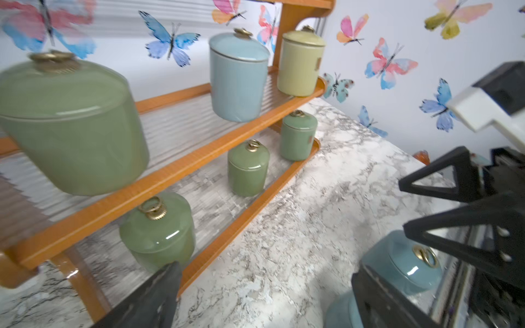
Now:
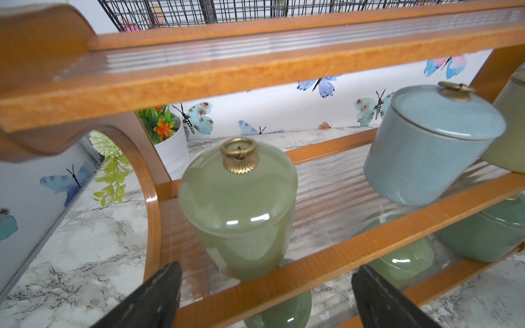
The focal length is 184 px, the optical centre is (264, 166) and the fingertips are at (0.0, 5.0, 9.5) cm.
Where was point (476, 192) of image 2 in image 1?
[279, 109]
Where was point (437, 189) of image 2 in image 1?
[252, 104]
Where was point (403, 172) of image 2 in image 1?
[231, 95]
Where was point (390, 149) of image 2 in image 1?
[220, 81]
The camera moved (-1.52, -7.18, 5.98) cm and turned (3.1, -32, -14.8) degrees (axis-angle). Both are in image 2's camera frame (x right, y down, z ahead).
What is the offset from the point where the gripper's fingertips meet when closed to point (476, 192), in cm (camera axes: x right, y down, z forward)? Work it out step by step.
Same point in image 1: (279, 109)
Lens distortion: small, but non-square pixels can throw off triangulation
Depth ~ 19.9 cm
Right of the camera ~ 22.9 cm
Down from the camera ~ 2.6 cm
From the fingertips = (right, down, depth) - fingertips = (22.9, 2.6, 19.9) - (0.0, 5.0, 9.5) = (22.9, -2.4, 10.4) cm
Is that point where the fingertips would close? no
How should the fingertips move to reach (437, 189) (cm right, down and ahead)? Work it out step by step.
Same point in image 1: (252, 104)
Lens distortion: small, but non-square pixels can throw off triangulation
Depth ~ 16.8 cm
Right of the camera ~ 15.7 cm
Down from the camera ~ 1.9 cm
From the fingertips = (right, down, depth) - fingertips = (15.7, 1.9, 16.8) - (0.0, 5.0, 9.5) = (15.7, -3.1, 7.3) cm
Is that point where the fingertips would close? no
